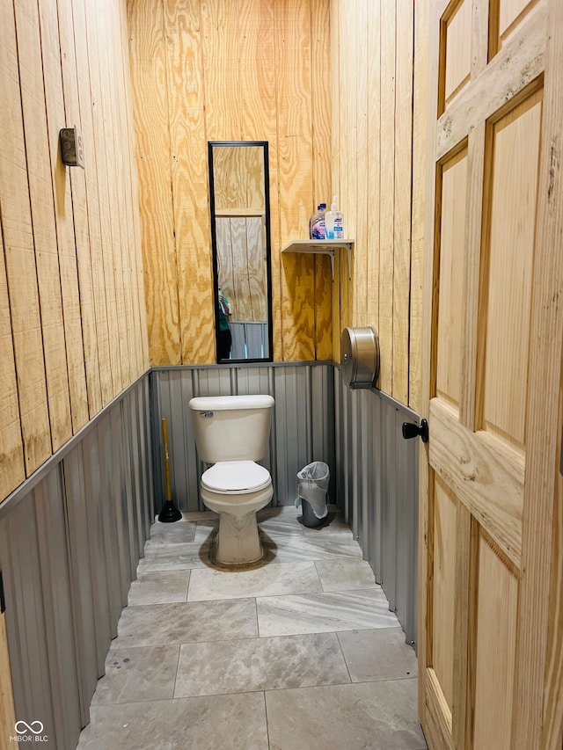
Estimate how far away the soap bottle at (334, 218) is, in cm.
266.4
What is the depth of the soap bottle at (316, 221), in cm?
279.3
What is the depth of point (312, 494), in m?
2.953
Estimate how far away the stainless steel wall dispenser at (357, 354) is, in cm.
222.1
